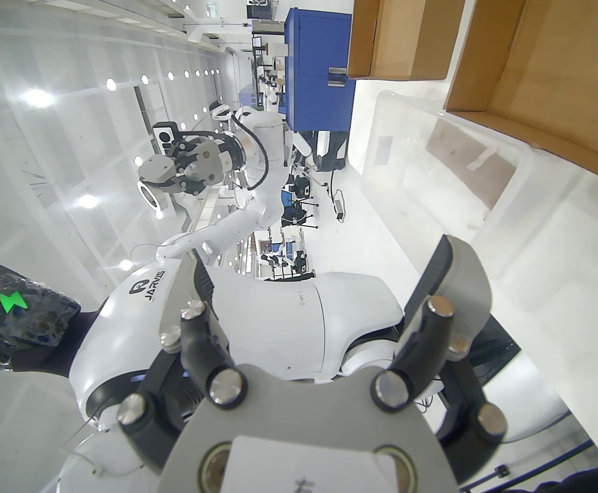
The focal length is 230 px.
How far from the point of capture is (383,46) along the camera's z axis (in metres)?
0.52

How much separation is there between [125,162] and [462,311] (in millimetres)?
5983

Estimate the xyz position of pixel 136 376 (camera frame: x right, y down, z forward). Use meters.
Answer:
(-0.253, 0.206, 0.300)

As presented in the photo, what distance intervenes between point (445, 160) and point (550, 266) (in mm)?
217

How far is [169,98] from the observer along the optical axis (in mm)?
5616

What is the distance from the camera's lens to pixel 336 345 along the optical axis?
45.7 centimetres

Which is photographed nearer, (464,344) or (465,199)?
(464,344)

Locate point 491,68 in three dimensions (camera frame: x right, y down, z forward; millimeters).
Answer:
(221, -206, 258)

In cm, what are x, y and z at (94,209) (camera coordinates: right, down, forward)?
(-382.0, -46.8, 363.6)

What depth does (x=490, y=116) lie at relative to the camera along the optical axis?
0.28 metres

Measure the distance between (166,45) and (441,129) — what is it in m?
8.10

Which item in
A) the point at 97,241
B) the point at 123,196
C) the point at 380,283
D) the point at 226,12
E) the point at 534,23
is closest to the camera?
the point at 534,23

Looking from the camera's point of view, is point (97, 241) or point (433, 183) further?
point (97, 241)

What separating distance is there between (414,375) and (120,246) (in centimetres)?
560.3

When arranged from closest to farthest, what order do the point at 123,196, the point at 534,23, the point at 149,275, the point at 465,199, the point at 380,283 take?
the point at 534,23, the point at 465,199, the point at 149,275, the point at 380,283, the point at 123,196

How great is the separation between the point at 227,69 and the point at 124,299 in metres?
8.54

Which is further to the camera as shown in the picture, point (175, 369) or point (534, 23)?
point (534, 23)

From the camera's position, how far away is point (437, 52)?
33.3 cm

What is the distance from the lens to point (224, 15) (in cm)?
537.8

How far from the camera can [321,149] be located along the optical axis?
1.97 meters

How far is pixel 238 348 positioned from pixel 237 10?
795.0 centimetres

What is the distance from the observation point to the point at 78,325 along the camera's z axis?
374 mm

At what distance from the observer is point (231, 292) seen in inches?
18.09
